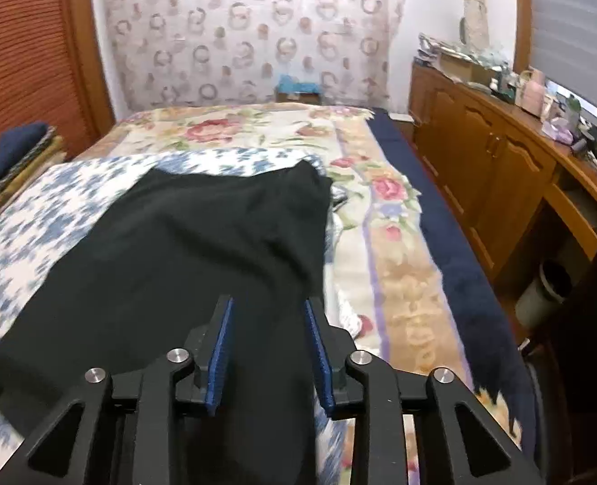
Query: How far off is the spot at pixel (468,299) from whoever took this picture?
Options: 0.51 m | 0.32 m | 1.24 m | 0.79 m
Result: 0.51 m
Query: Let me know the depth of the spot at pixel (420,16).
Options: 0.68 m | 1.40 m
Result: 1.40 m
Query: what depth is the spot at pixel (419,381) at
Options: 0.14 m | 0.28 m | 0.07 m
Result: 0.07 m
Query: camera to the spot at pixel (258,110) distance pls
Options: 1.29 m | 0.59 m
Result: 1.29 m
Query: what is distance between the spot at pixel (258,110) and the spot at pixel (424,258)
Options: 1.10 m | 0.76 m
Result: 1.10 m
Query: Find the depth of the spot at pixel (300,59).
Options: 1.70 m | 0.91 m | 0.49 m
Result: 1.70 m
Query: Which is nearer in depth, the spot at pixel (312,50) or the spot at pixel (424,258)?
Options: the spot at pixel (312,50) | the spot at pixel (424,258)
Result: the spot at pixel (424,258)
Query: What is the direct line distance between the spot at pixel (420,16) and the spot at pixel (468,299)?
Options: 2.05 m | 4.01 m
Result: 2.05 m
